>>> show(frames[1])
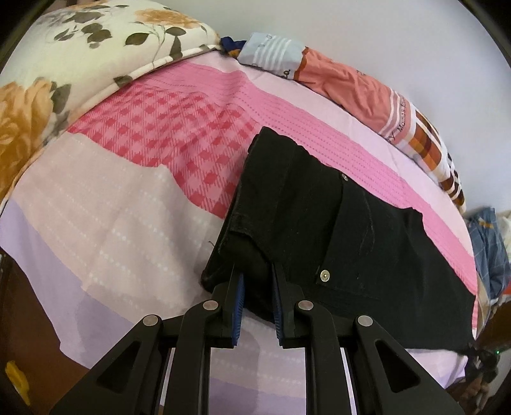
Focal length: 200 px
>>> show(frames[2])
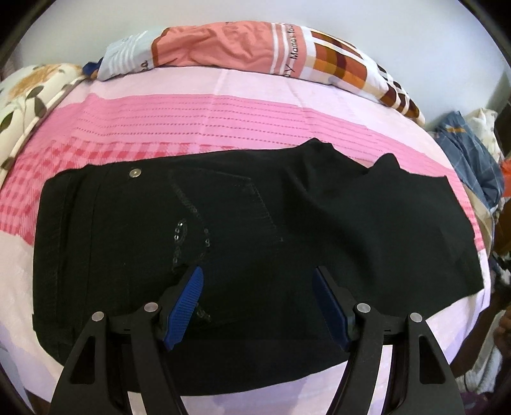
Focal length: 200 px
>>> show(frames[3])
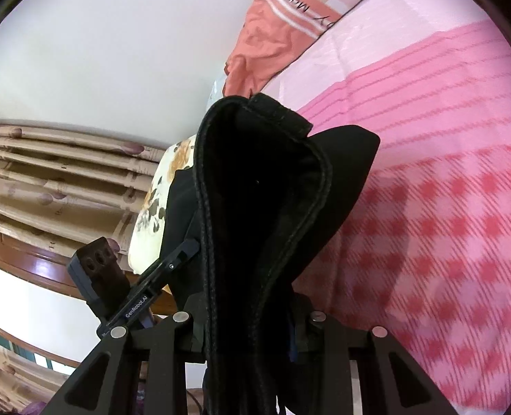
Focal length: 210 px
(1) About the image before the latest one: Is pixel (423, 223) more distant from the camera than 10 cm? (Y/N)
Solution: Y
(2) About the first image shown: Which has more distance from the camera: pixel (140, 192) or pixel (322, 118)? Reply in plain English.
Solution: Measured from the camera, the farther of pixel (322, 118) and pixel (140, 192) is pixel (322, 118).
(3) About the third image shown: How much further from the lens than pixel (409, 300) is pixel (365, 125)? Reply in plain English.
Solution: Along the depth axis, pixel (365, 125) lies beyond pixel (409, 300) by 7.0 cm.
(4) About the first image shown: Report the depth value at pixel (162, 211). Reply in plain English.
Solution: The distance between the lens and pixel (162, 211) is 14.4 cm.
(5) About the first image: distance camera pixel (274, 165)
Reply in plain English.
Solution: Pixel (274, 165) has a depth from the camera of 15.8 cm.
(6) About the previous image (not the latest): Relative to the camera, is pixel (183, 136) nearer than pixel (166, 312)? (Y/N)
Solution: N
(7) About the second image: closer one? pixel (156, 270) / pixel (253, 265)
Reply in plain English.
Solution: Looking at pixel (156, 270) and pixel (253, 265), what sits nearer the lens is pixel (156, 270).
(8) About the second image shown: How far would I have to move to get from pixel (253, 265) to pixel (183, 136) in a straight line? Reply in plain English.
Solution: Straight-line distance, pixel (253, 265) to pixel (183, 136): 17.4 cm.
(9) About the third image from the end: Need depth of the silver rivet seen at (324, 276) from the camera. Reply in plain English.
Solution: From the look of it, the silver rivet seen at (324, 276) is 14.7 cm from the camera.
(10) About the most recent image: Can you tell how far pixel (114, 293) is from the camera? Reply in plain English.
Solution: Pixel (114, 293) is at a depth of 18.9 cm.
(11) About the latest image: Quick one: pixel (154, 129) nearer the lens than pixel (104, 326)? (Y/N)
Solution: N
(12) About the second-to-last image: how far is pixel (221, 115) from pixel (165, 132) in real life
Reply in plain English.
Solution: The estimated distance from pixel (221, 115) to pixel (165, 132) is 8.1 cm.
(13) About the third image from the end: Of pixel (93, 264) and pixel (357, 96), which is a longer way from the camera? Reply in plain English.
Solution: Ranking pixel (93, 264) and pixel (357, 96) by depth, the farther comes out as pixel (357, 96).
